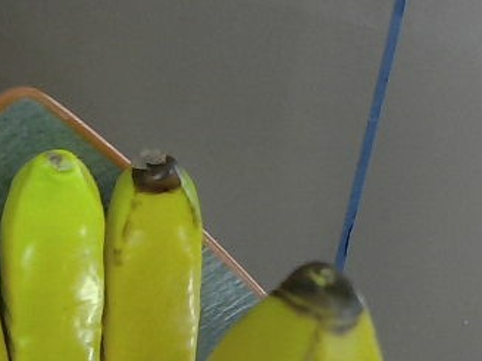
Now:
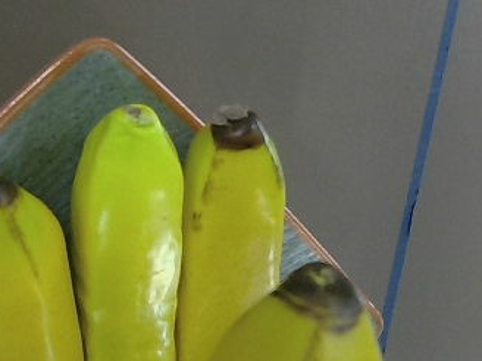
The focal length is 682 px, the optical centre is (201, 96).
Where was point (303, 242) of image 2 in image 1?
[229, 270]
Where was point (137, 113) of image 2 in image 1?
[58, 160]
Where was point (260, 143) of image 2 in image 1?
[177, 187]
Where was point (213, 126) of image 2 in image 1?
[134, 170]
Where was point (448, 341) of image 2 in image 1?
[384, 356]
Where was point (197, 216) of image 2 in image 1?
[118, 252]
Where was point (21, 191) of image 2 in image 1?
out of view
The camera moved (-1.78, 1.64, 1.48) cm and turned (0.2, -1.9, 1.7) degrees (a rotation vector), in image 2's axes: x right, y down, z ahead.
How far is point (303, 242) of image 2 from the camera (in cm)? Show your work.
Match in image 1: (229, 270)
Lens distortion: small
With the camera's turn undone = (229, 270) rotated by (-0.2, 1.9, -1.7) degrees = (257, 272)
Parallax in x = 257 - 303 = -46 px
Pixels from centre = 257 - 201 = 56 px
Depth = (focal length × move right - pixels from centre × move ahead) / parallax = (682 × (-1.78) - 56 × 1.48) / (-46) = (-1213.96 - 82.88) / (-46) = -1296.84 / (-46) = 28.2 cm
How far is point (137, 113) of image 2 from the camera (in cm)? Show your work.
Match in image 1: (58, 160)
Lens distortion: small
With the camera's turn undone = (58, 160) rotated by (-0.2, 1.9, -1.7) degrees = (83, 166)
Parallax in x = 83 - 137 = -54 px
Pixels from centre = 83 - 201 = -118 px
Depth = (focal length × move right - pixels from centre × move ahead) / parallax = (682 × (-1.78) - (-118) × 1.48) / (-54) = (-1213.96 - (-174.64)) / (-54) = -1039.32 / (-54) = 19.2 cm
